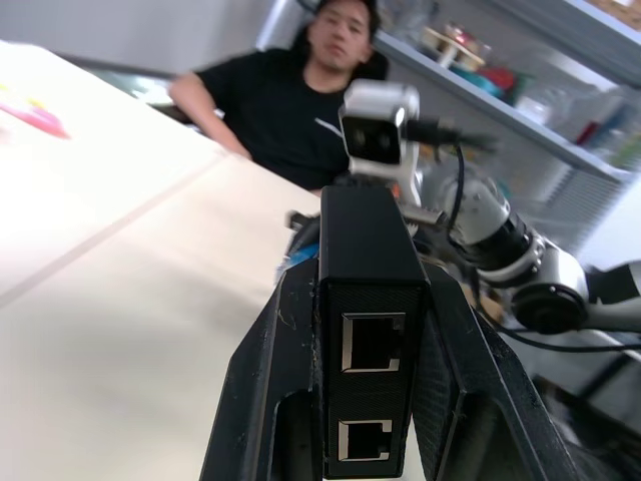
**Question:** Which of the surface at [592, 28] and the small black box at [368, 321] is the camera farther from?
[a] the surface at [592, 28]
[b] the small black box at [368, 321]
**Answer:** a

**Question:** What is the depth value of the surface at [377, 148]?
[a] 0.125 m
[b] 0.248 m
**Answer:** b

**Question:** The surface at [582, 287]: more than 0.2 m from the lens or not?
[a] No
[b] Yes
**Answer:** b

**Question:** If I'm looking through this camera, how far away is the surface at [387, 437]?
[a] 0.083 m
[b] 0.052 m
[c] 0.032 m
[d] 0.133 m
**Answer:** a

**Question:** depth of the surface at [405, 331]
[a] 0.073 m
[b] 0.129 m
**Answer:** a

